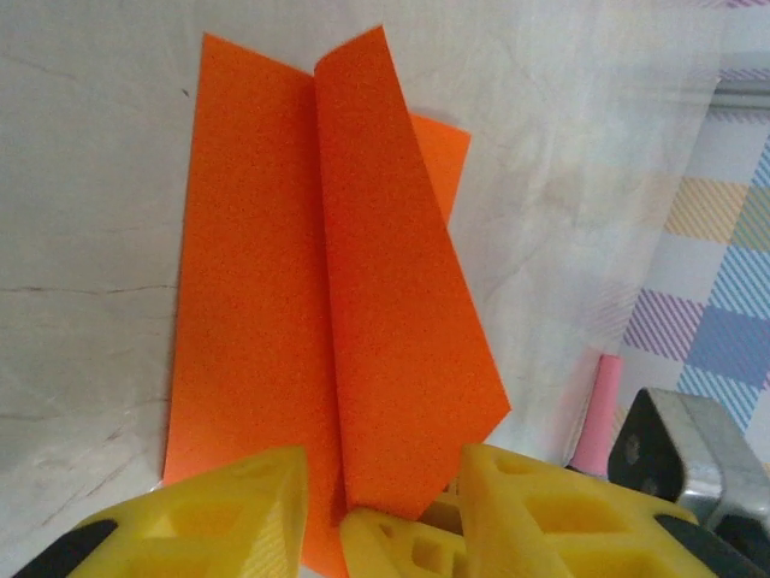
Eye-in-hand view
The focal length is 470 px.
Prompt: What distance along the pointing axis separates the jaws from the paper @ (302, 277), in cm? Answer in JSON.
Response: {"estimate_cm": 4.6}

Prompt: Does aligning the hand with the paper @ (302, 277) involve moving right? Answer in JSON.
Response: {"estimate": false}

